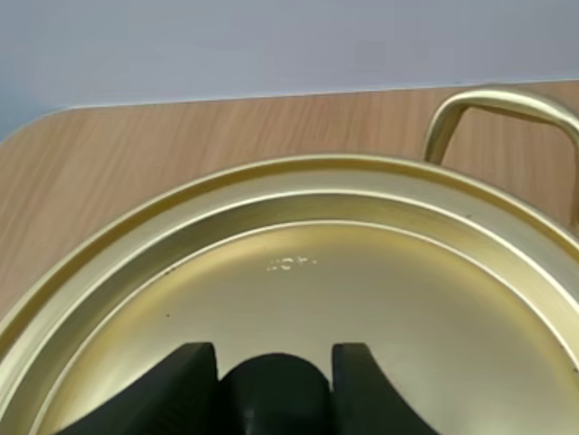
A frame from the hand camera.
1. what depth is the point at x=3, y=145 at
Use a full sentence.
The z-distance from the camera to the point at x=3, y=145 is 37.6 centimetres.
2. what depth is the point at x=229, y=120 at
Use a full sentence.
The z-distance from the camera to the point at x=229, y=120 is 33.7 centimetres.
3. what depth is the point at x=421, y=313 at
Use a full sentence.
The z-distance from the camera to the point at x=421, y=313 is 15.6 centimetres.
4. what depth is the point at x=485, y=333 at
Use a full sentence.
The z-distance from the camera to the point at x=485, y=333 is 14.8 centimetres.
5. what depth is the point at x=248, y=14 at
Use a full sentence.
The z-distance from the camera to the point at x=248, y=14 is 29.9 centimetres.
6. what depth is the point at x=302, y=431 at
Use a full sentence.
The z-distance from the camera to the point at x=302, y=431 is 10.5 centimetres.
